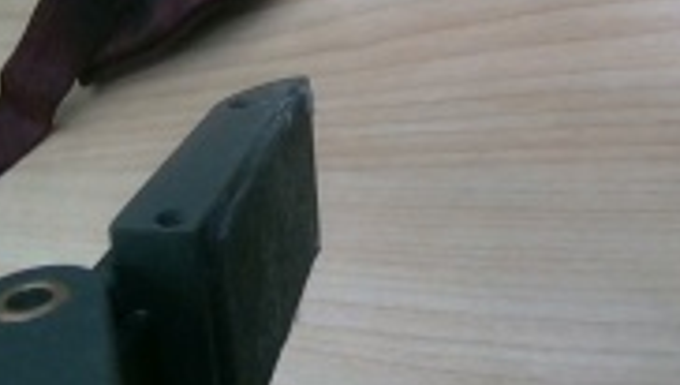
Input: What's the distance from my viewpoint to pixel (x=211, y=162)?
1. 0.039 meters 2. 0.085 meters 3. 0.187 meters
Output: 2
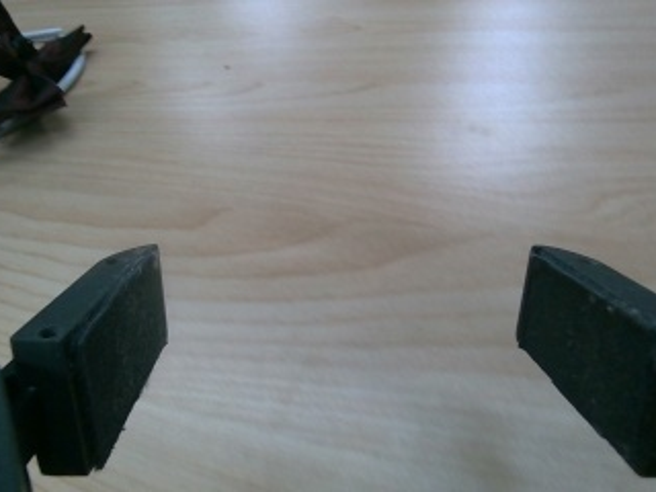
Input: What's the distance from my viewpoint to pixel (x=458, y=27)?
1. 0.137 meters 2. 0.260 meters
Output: 2
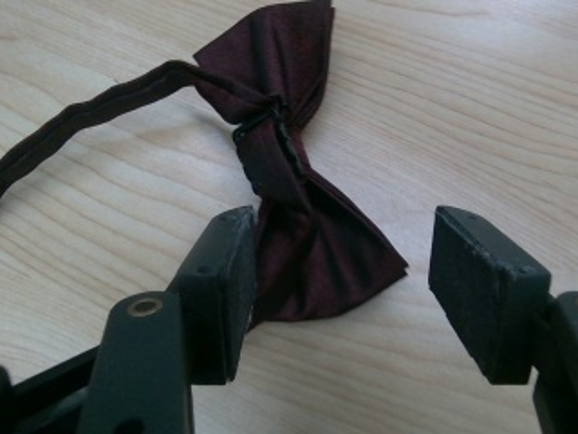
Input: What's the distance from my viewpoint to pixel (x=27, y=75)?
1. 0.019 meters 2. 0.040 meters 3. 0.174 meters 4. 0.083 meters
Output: 3
